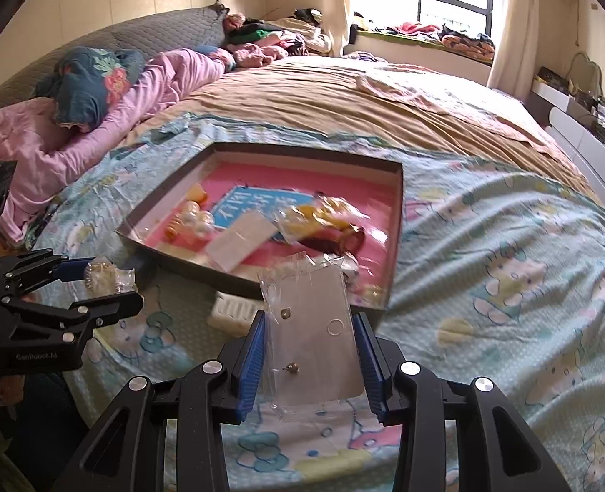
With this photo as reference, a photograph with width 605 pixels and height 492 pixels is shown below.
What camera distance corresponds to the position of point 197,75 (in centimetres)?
88.1

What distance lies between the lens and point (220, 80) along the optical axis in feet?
3.450

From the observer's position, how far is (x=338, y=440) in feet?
0.447

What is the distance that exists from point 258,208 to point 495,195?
0.345 meters

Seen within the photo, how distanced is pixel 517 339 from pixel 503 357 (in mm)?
28

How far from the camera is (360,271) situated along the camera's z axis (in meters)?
0.237

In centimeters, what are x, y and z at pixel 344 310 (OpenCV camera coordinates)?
(1.9, 2.9, 11.0)

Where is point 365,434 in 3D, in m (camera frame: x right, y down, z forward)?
(0.043, 0.129, 0.137)

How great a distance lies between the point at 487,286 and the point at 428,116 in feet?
1.703

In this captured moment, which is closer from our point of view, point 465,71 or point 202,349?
point 202,349

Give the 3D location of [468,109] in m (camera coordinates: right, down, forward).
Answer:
(0.535, -0.455, 0.622)

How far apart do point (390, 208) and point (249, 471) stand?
0.304 meters

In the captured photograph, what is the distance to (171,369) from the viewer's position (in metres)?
0.175

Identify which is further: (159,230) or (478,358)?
(159,230)

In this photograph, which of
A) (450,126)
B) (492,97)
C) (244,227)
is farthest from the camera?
(492,97)

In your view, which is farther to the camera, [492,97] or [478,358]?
[492,97]

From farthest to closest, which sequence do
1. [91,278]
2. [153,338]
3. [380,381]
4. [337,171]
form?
[337,171], [153,338], [91,278], [380,381]

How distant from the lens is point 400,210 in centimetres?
24.8

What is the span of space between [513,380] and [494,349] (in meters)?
0.039

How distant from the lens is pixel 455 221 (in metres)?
0.271

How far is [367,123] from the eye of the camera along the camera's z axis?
502 millimetres

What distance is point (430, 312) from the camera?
20.3 centimetres

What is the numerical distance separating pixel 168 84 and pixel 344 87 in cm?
67.4
